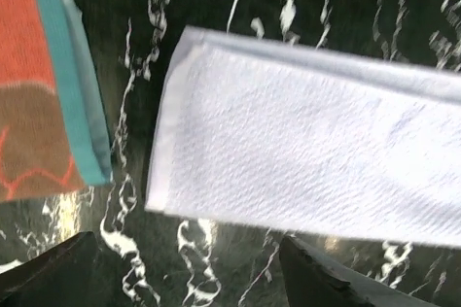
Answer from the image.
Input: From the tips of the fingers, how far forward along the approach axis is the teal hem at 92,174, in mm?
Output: 73
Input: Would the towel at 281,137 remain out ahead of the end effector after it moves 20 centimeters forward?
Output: Nope
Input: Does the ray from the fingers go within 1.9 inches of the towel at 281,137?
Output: Nope
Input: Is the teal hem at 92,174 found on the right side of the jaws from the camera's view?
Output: Nope
